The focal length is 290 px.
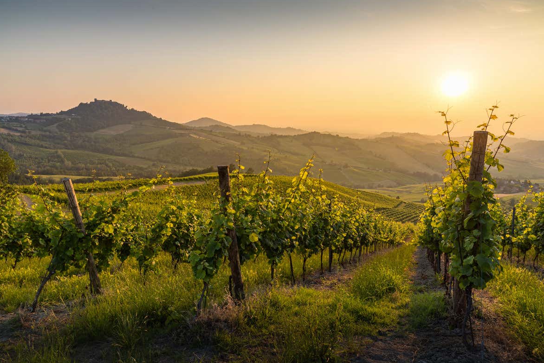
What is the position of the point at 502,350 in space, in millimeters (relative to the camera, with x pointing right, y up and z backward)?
(3616, -2658, -4505)

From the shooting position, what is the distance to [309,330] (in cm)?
455

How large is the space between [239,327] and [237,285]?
3.25 feet

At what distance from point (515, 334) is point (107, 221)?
8.64 meters

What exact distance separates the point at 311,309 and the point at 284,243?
7.00 feet

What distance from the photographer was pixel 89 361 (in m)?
4.36

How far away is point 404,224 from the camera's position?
2110 inches

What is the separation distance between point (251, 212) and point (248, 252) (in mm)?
904

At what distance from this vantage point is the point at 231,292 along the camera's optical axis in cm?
597

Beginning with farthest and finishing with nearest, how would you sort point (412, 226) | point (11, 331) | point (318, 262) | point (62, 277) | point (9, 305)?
point (412, 226)
point (318, 262)
point (62, 277)
point (9, 305)
point (11, 331)

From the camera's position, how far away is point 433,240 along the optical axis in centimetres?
1164

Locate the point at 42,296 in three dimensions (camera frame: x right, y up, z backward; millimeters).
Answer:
(-5529, -2779, -7036)

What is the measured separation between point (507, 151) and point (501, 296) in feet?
12.7

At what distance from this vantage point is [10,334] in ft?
17.1

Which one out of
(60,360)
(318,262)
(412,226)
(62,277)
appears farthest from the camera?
(412,226)

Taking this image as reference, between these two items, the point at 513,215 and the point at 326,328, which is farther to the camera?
the point at 513,215

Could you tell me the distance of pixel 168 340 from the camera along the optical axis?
485 centimetres

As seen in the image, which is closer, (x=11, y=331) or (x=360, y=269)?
(x=11, y=331)

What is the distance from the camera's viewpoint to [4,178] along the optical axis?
39.8 meters

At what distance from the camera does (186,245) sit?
31.6 ft

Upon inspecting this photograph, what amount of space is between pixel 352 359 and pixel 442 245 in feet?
8.76

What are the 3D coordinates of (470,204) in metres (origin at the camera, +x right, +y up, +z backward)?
(3.33, -0.40, -4.81)

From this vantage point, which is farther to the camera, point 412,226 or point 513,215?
point 412,226
